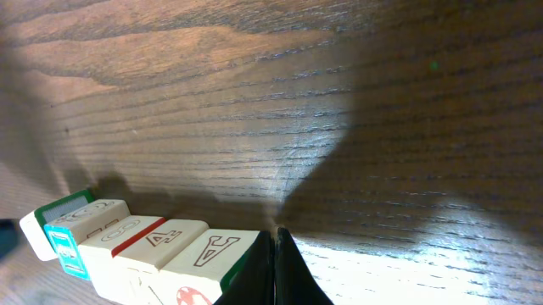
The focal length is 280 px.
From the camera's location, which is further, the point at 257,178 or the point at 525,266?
the point at 257,178

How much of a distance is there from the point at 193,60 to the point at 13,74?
152mm

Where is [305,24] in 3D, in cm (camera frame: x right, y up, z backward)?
(1.0, 3.5, -7.7)

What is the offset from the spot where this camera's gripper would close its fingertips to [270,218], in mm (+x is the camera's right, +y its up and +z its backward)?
(1, 9, -10)

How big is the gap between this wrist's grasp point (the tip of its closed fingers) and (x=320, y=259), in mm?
20

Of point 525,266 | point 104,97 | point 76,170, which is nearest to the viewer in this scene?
point 525,266

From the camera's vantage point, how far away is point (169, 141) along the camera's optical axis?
0.390 ft

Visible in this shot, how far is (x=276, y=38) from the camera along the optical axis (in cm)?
8.2

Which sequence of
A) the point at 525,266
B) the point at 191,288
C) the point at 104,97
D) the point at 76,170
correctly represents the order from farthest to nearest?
the point at 76,170 > the point at 104,97 > the point at 191,288 > the point at 525,266

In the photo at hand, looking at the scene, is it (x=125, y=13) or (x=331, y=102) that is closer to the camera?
(x=331, y=102)

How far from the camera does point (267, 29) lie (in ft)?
0.269

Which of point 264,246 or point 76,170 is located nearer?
point 264,246

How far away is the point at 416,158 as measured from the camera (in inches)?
2.88

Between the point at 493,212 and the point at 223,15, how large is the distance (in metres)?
0.094

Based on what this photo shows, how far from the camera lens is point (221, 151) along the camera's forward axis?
106mm

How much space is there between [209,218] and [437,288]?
8.7 cm

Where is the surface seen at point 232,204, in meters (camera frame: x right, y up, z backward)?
(-0.015, -0.022, -0.112)

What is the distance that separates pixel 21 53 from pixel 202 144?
0.137 metres

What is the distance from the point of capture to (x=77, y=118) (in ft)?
0.492

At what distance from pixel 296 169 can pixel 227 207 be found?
3.8 centimetres

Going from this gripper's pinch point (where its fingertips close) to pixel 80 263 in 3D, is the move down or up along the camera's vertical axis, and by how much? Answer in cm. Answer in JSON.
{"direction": "down", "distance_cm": 1.9}

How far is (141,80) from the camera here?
0.381 feet

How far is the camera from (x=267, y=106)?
0.090 meters

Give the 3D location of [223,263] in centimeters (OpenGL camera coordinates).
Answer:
(-1.6, -3.9, -9.5)

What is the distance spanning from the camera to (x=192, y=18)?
0.308ft

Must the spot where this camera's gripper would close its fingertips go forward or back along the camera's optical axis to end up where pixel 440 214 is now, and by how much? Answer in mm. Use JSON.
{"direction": "back", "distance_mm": 20}

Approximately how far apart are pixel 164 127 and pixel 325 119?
71 millimetres
